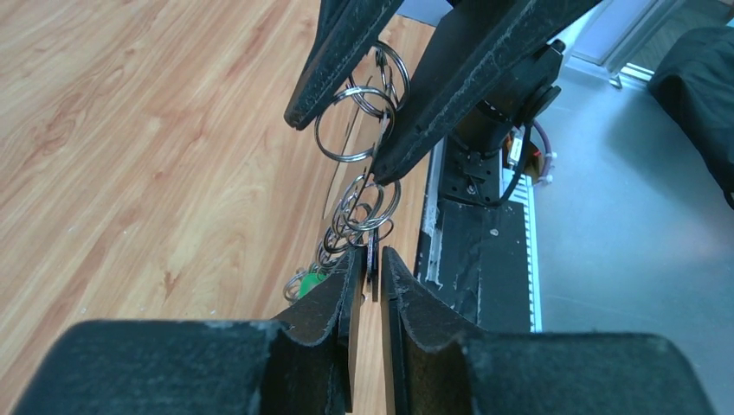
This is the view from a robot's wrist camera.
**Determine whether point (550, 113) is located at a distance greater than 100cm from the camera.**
no

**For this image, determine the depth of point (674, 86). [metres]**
It's roughly 0.569m from the lens.

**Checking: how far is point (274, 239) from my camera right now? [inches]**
I'd say 13.7in.

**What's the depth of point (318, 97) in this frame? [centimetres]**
Somewhere near 9.1cm.

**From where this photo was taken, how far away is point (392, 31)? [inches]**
That's 22.5in.

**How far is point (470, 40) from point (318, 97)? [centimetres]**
The distance is about 4.2cm.

